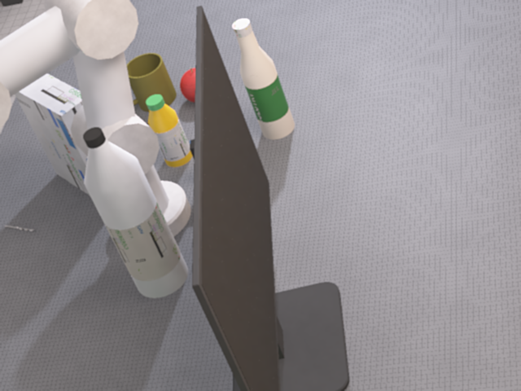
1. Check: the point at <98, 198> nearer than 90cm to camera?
No.
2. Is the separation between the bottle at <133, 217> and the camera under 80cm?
No.
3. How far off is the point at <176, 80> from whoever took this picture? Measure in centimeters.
Close to 244cm.
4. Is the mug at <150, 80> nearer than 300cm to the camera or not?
Yes.
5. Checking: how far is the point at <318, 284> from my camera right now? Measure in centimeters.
I'd say 190cm.
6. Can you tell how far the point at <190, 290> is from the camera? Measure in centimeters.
Roughly 199cm.
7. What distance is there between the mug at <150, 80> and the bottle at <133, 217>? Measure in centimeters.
Estimated: 51cm.
